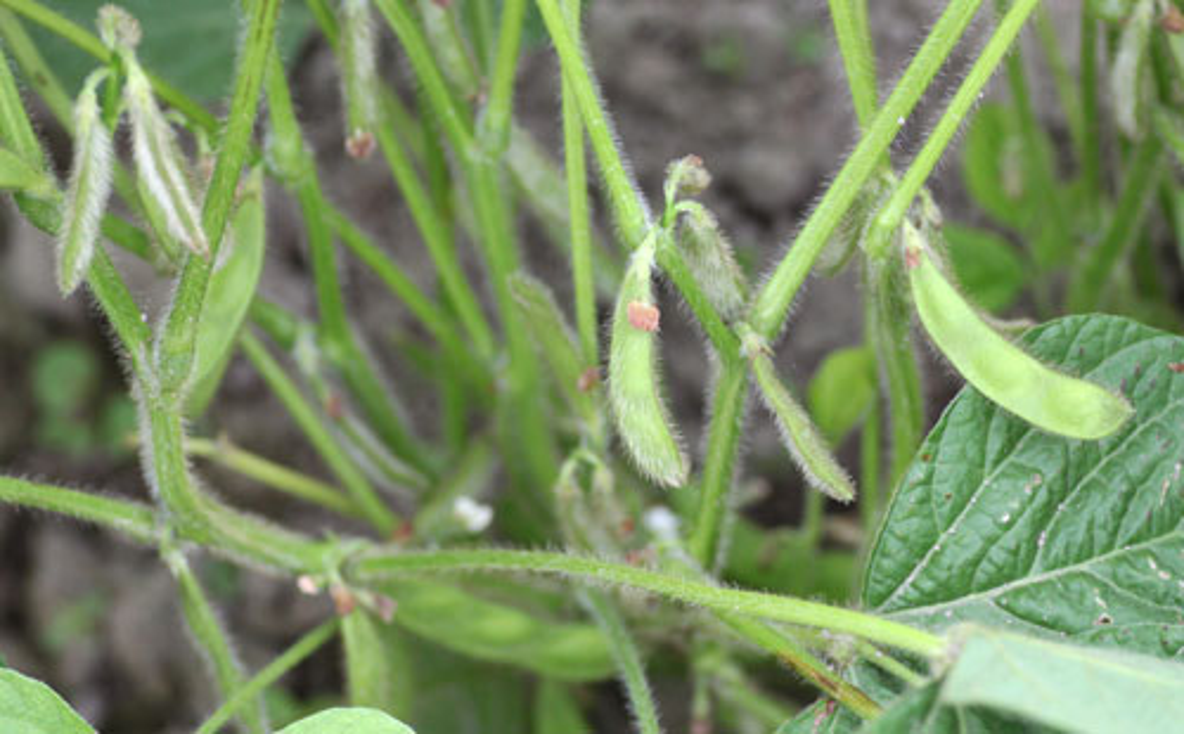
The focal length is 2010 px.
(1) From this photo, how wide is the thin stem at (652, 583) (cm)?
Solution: 0.3 cm.
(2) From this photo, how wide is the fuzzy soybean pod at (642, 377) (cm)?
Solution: 0.8 cm.
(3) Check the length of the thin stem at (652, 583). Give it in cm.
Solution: 9.2 cm.
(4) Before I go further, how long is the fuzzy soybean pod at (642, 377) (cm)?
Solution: 3.7 cm.
